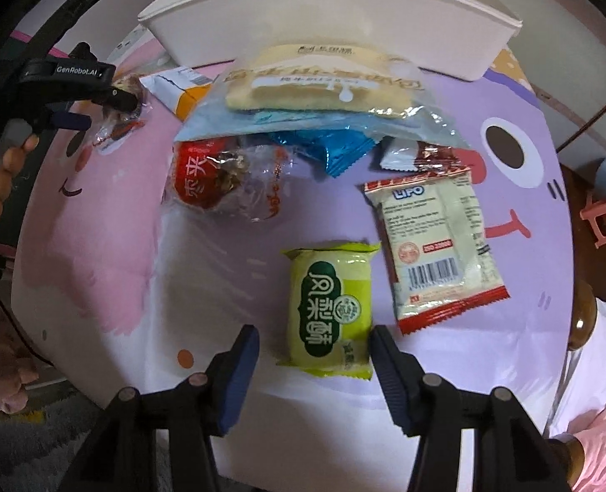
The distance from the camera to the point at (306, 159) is 15.2 centimeters.
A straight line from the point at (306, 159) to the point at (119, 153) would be 17.8 centimeters long.
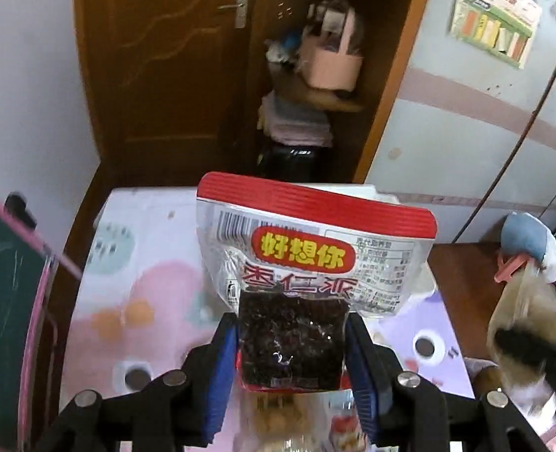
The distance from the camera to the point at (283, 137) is 120.5 centimeters.
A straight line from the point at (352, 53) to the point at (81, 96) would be 128.0 centimeters long.
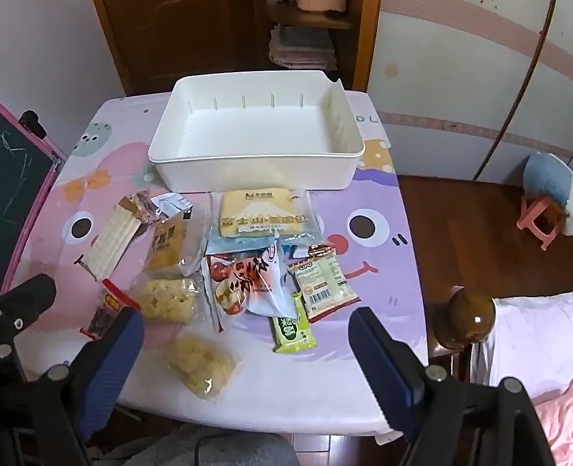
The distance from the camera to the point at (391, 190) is 46.4 centimeters.
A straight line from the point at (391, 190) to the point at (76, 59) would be 151.6 centimeters long.
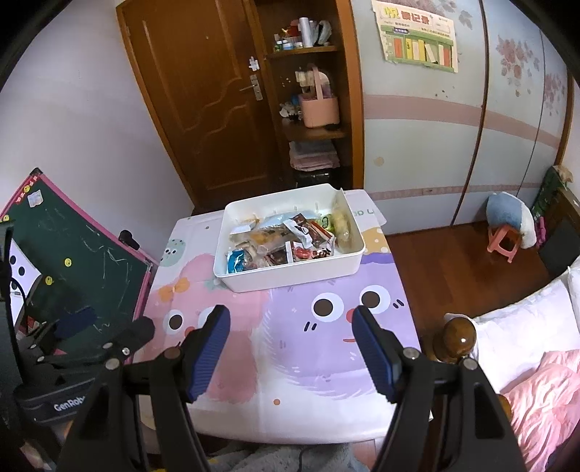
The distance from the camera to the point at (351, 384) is 33.1 centimeters.
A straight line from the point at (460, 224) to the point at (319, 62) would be 144.7 centimeters long.
